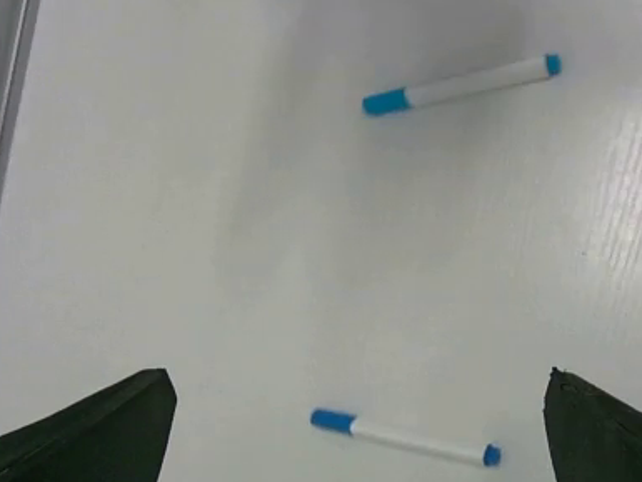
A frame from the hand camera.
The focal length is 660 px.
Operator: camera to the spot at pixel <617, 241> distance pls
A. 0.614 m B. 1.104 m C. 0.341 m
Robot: C.
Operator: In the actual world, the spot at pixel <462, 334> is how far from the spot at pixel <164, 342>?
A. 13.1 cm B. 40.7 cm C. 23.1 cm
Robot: C.
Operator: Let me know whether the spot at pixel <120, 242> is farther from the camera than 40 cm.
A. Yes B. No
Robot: A.
